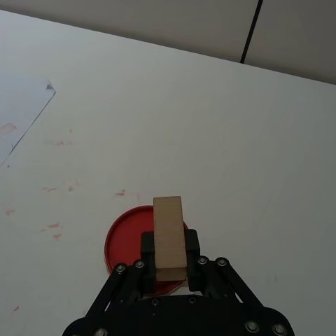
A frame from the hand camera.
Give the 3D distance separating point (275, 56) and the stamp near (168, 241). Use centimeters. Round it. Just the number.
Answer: 26
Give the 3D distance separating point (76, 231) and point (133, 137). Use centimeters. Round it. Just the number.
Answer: 10
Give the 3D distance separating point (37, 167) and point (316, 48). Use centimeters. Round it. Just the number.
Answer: 31
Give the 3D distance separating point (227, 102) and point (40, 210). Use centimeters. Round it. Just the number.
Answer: 21
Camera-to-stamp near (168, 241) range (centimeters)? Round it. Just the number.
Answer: 16
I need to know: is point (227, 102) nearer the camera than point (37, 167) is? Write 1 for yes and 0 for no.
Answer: 0
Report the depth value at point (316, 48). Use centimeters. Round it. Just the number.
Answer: 29
